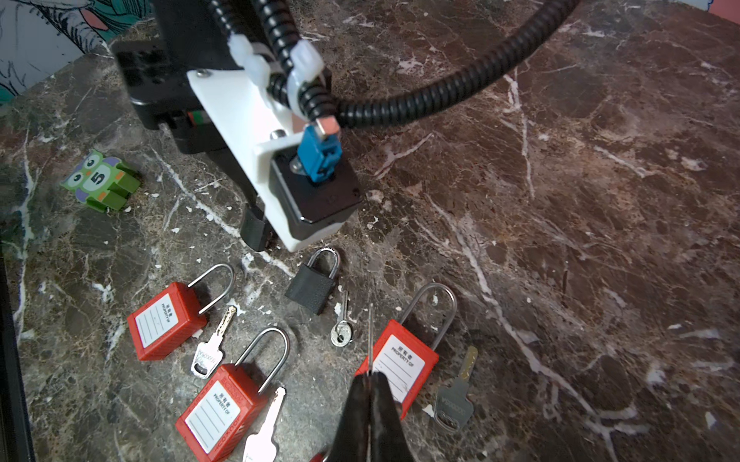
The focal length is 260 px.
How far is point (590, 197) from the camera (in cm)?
21.3
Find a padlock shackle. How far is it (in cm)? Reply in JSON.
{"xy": [271, 329], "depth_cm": 20.3}
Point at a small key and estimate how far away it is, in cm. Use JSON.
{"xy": [209, 357], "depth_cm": 20.8}
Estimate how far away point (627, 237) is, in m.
0.198
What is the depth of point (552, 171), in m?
0.226
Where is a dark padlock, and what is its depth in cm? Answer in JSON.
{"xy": [309, 289], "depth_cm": 20.5}
